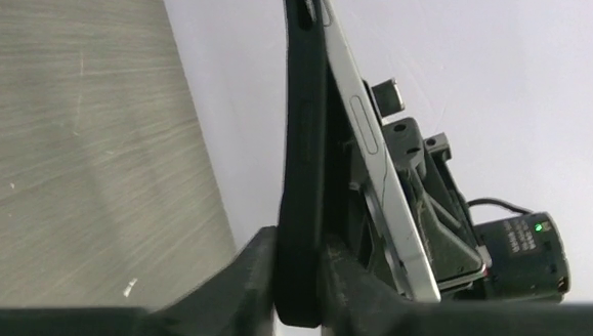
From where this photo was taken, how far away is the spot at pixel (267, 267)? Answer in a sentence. From the lens, the spot at pixel (267, 267) is about 107 millimeters away.
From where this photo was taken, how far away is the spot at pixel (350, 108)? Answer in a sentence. From the lens, the spot at pixel (350, 108) is about 131 millimeters away.
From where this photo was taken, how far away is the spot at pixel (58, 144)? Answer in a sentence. From the lens, the spot at pixel (58, 144) is about 411 millimeters away.
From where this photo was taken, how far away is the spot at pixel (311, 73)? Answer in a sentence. From the lens, the spot at pixel (311, 73) is about 124 millimeters away.
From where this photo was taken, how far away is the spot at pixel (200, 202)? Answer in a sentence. From the lens, the spot at pixel (200, 202) is about 660 millimeters away.
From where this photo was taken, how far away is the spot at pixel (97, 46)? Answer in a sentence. From the lens, the spot at pixel (97, 46) is about 499 millimeters away.
